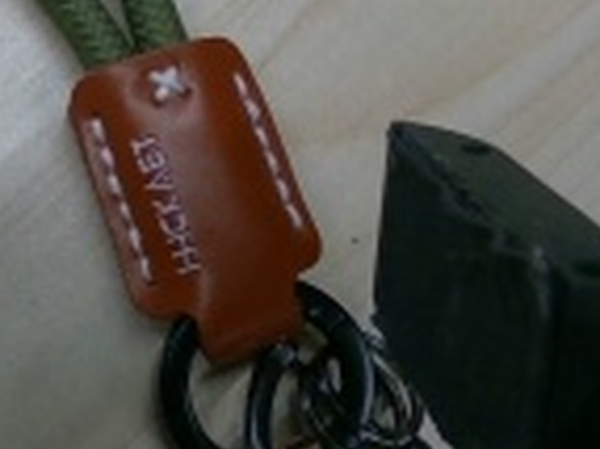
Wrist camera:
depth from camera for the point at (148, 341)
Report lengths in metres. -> 0.121 metres
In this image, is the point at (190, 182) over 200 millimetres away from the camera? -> No
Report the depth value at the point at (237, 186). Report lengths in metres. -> 0.115 metres
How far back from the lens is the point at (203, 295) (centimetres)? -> 11.4 centimetres
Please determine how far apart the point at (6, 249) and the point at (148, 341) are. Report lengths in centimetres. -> 2.2 centimetres
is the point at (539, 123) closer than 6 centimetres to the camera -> No
